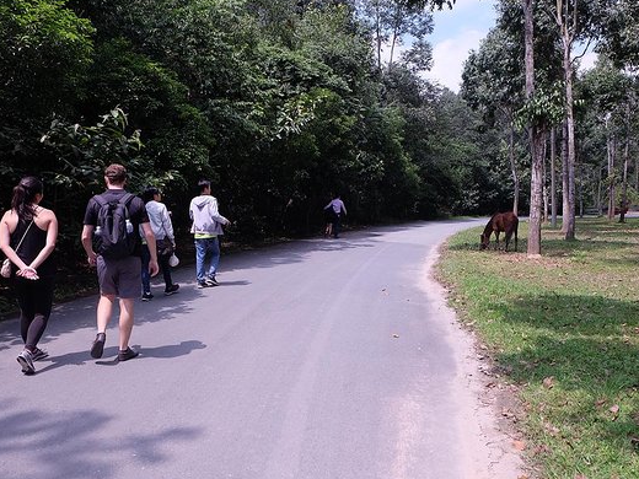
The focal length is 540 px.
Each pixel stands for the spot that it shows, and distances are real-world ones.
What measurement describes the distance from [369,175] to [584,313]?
21.6 metres

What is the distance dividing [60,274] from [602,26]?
21863mm

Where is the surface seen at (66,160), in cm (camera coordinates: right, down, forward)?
(-418, -131, 909)

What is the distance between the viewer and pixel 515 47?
25309 mm

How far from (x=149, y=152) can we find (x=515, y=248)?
10.6m

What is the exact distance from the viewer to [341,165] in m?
24.3

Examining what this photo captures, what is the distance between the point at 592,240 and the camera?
20.3m

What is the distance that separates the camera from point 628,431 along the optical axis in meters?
3.82

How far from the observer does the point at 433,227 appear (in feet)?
98.2

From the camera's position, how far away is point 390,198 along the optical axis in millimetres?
36355

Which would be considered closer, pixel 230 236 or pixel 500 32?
pixel 230 236

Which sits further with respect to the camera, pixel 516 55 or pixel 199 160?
pixel 516 55

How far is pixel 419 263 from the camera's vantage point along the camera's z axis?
13.7 metres

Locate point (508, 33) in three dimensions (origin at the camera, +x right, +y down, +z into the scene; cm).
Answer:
(810, -884, 2329)

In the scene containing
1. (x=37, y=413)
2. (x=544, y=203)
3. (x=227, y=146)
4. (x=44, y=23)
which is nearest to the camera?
(x=37, y=413)

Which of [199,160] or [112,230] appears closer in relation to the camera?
[112,230]

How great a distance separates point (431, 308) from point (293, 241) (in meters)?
12.3

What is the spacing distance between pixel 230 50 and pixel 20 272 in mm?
10670

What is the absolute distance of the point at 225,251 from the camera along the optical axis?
54.9 ft

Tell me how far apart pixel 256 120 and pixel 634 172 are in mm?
62882

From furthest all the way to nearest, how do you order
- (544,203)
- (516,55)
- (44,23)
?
1. (544,203)
2. (516,55)
3. (44,23)

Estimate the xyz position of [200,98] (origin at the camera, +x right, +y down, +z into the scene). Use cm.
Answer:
(-317, -376, 1463)

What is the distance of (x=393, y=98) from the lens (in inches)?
1550
